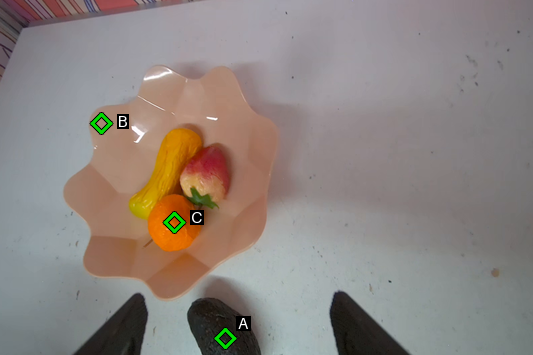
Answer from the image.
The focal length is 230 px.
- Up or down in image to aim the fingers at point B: Up.
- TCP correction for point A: 0.010m left, 0.133m down.
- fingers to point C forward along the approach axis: 0.125m.
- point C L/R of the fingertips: Left.
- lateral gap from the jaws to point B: 0.178m left.
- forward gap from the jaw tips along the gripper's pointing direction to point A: 0.062m.
